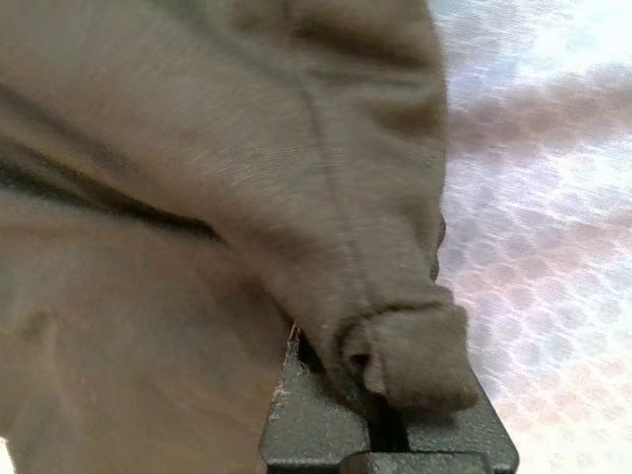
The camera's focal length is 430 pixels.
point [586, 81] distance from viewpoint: 12.3 centimetres
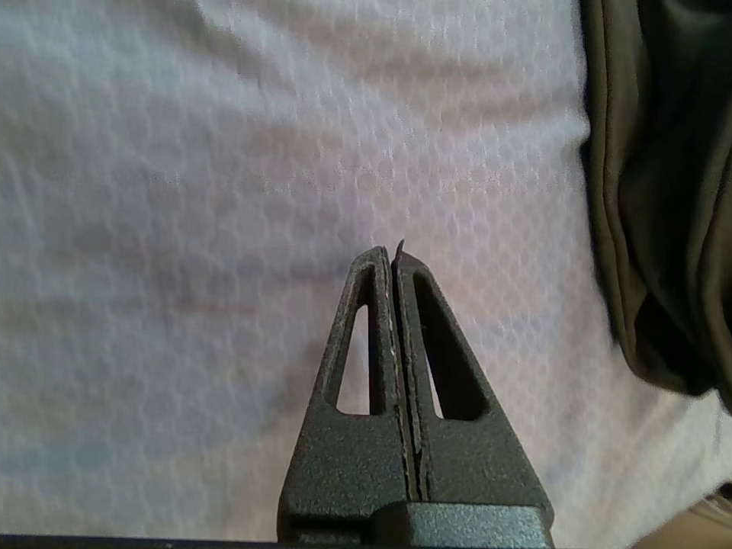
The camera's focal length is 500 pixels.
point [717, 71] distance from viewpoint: 20.8 centimetres
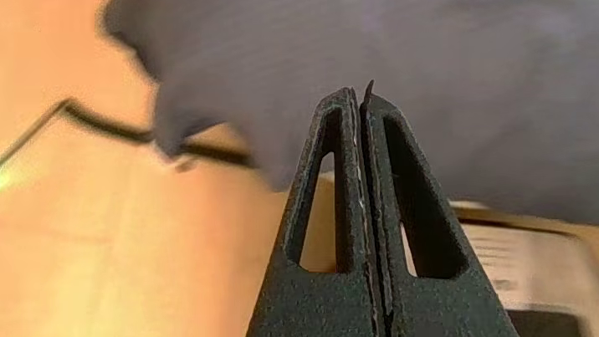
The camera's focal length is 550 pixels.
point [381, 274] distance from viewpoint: 8.4 centimetres
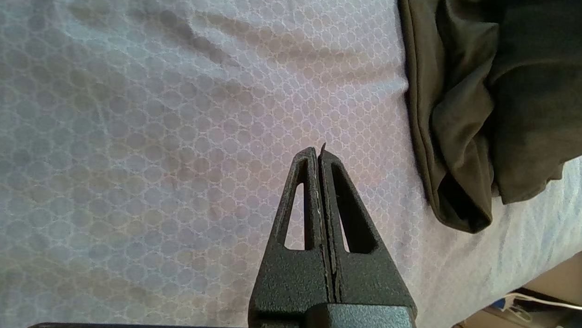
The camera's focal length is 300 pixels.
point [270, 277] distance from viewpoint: 7.4 centimetres
